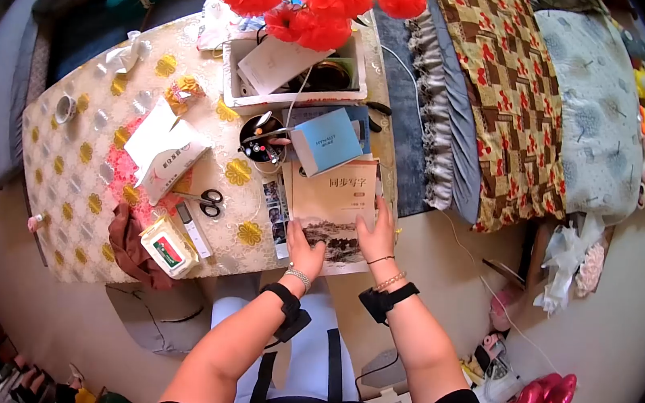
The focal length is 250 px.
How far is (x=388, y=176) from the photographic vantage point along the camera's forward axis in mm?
614

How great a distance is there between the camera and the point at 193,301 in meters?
0.960

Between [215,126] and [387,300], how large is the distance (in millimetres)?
518

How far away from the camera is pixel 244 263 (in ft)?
2.003

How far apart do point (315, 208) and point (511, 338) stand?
2.156 metres

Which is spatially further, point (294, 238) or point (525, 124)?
point (525, 124)

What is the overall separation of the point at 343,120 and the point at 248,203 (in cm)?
30.0

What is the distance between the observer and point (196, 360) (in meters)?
0.231

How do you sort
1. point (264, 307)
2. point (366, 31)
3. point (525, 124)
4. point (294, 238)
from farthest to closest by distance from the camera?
1. point (525, 124)
2. point (366, 31)
3. point (294, 238)
4. point (264, 307)

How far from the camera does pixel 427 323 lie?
34.6 cm

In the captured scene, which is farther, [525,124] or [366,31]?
[525,124]

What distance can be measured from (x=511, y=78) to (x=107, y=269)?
1540mm

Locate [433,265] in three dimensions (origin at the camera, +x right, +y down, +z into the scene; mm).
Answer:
(642, 361, 1290)

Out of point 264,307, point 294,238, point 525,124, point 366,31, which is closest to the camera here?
point 264,307

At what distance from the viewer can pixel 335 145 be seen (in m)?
0.436

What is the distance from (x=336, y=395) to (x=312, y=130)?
20.88 inches

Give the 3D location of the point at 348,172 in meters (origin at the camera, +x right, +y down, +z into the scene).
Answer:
(0.056, -0.064, 0.539)

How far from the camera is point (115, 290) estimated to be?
2.810 ft

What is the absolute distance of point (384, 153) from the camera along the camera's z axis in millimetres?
605

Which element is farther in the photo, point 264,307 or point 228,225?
point 228,225

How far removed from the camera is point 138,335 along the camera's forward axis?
0.927 metres

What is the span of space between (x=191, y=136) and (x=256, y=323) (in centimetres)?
41.0

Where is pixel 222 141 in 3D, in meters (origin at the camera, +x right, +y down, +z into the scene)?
(-0.231, -0.141, 0.534)
